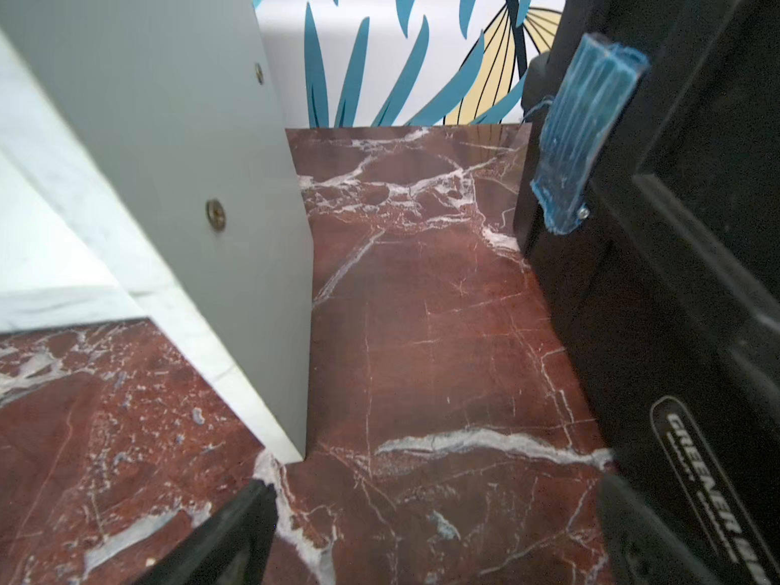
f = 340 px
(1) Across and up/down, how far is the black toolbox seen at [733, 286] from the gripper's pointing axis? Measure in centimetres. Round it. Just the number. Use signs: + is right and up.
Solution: [8, 5]
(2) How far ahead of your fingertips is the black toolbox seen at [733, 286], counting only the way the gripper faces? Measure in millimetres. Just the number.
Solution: 24
